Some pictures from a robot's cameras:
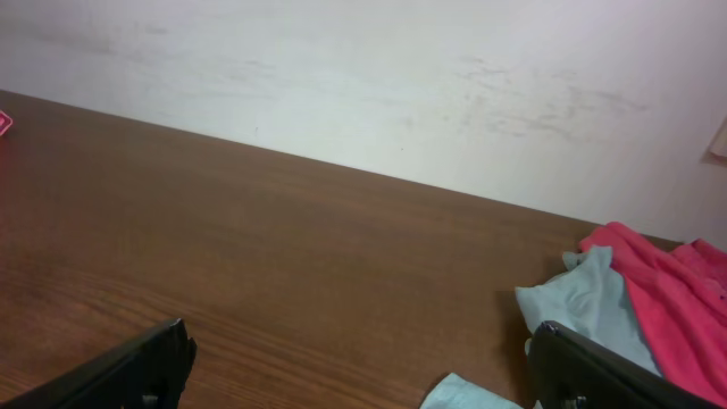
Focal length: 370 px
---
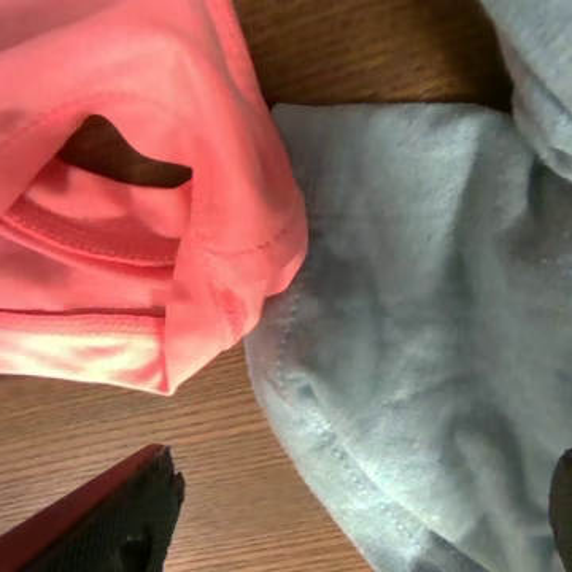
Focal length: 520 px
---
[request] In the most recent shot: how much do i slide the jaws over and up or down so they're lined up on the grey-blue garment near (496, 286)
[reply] right 3.0 centimetres, up 2.1 centimetres
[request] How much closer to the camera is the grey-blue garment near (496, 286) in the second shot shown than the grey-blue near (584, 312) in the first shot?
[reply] 21.9 centimetres
